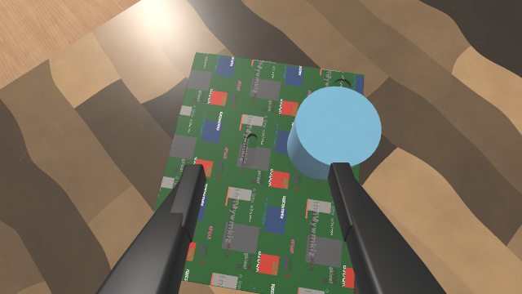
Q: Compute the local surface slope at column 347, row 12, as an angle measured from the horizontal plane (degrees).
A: 0
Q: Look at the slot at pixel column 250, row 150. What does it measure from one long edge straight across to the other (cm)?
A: 0.8
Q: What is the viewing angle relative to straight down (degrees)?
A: 16
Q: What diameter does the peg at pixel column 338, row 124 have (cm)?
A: 5.1
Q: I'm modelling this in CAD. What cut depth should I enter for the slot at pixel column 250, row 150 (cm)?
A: 0.6
